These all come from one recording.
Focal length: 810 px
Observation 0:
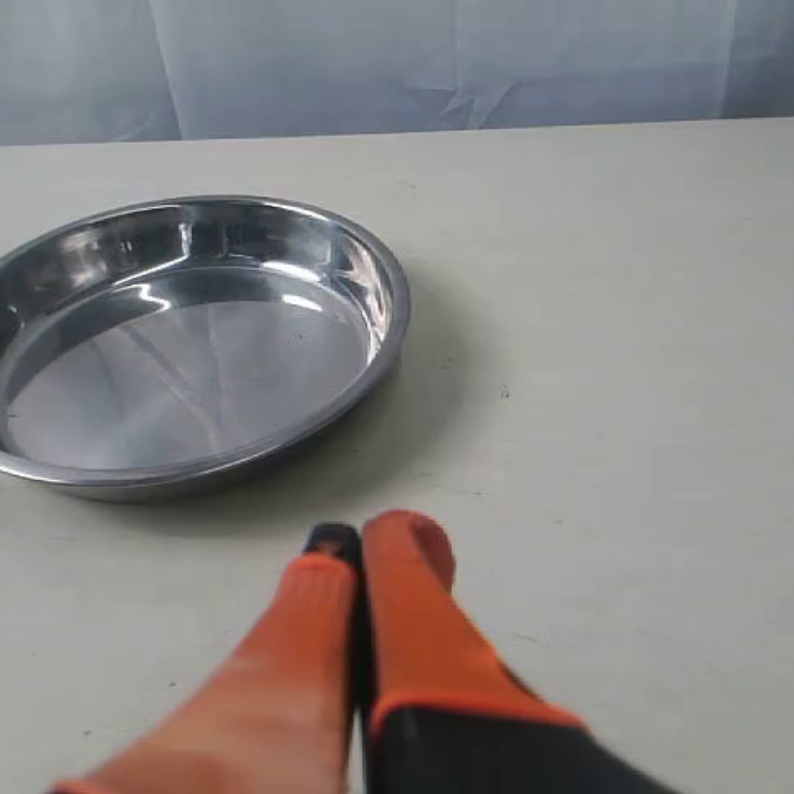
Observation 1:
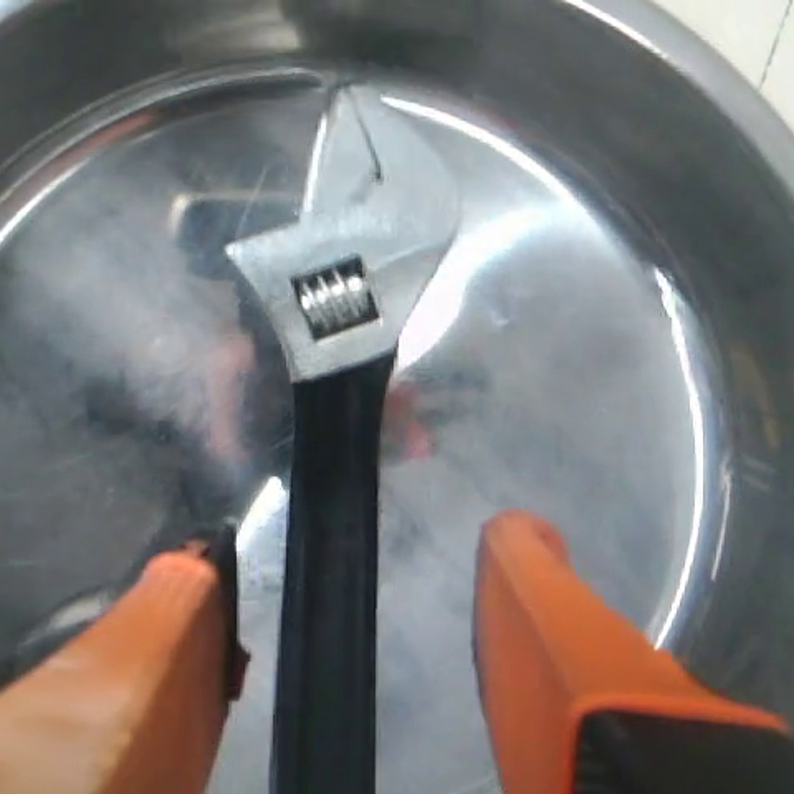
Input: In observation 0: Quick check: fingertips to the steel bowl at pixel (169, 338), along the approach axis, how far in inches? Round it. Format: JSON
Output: {"result_in": 13}
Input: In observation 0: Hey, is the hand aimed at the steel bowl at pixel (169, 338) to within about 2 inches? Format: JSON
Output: {"result": false}
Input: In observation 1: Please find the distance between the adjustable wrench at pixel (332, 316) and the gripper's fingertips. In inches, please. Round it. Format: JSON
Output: {"result_in": 3}
